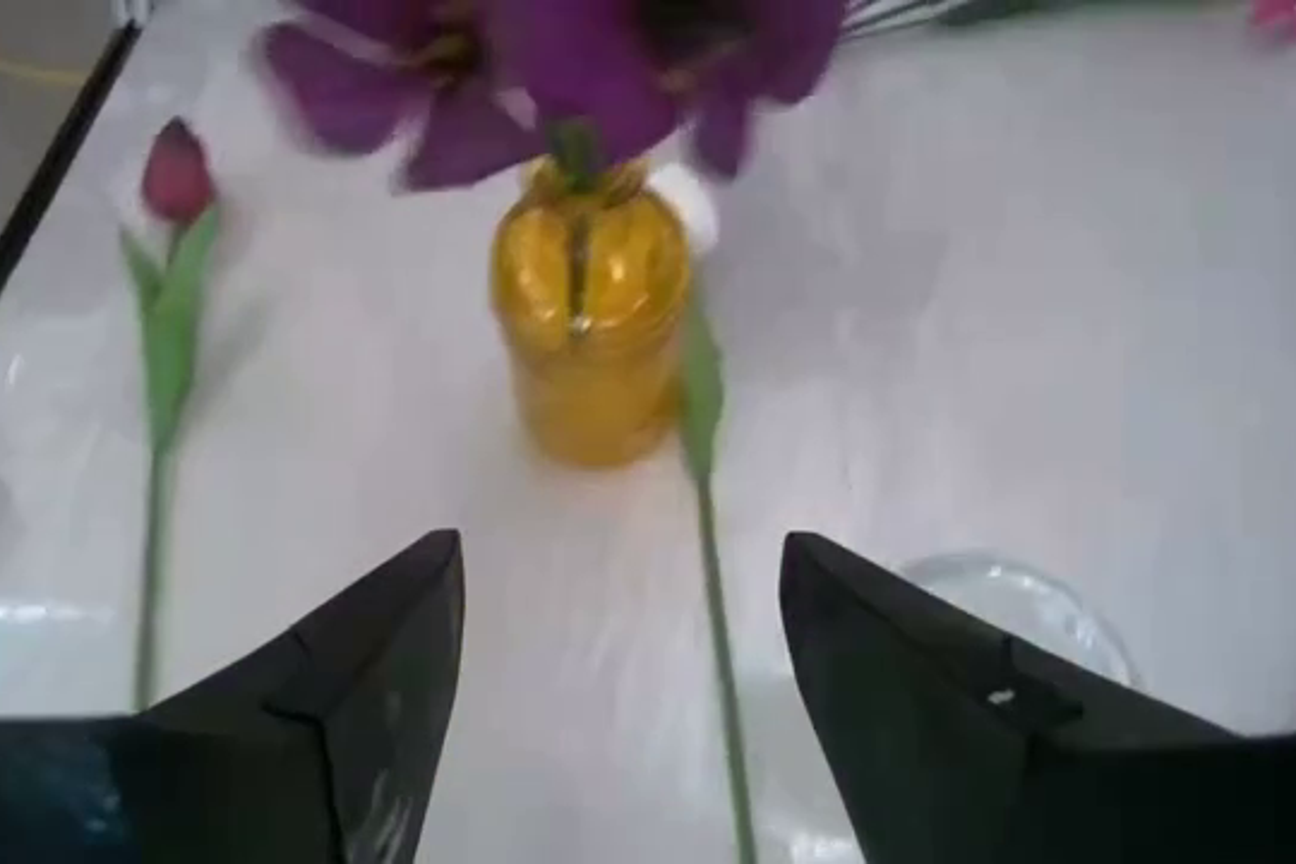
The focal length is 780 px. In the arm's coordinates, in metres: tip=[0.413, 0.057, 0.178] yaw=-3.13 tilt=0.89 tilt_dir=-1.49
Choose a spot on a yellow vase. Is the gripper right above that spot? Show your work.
Yellow vase: at (594, 303)
Spot straight below the gripper: (631, 756)
Gap right in the picture ≈ -0.005 m
Gap up in the picture ≈ 0.109 m
Picture right, in the arm's axes = (cos(yaw), sin(yaw)) = (cos(-3.13), sin(-3.13)) = (-1.000, -0.012)
Picture up, in the arm's axes = (-sin(yaw), cos(yaw)) = (0.012, -1.000)
Move = gap right × picture right + gap up × picture up = -0.005 × (-1.000, -0.012) + 0.109 × (0.012, -1.000) = (0.006, -0.109) m
New position = tip + move = (0.413, 0.057) + (0.006, -0.109) = (0.419, -0.052) m
Distance to move = √(0.006² + (-0.109)²) = 0.109 m
Lined up (within 0.02 m)? 0.109 ≥ 0.02, so no
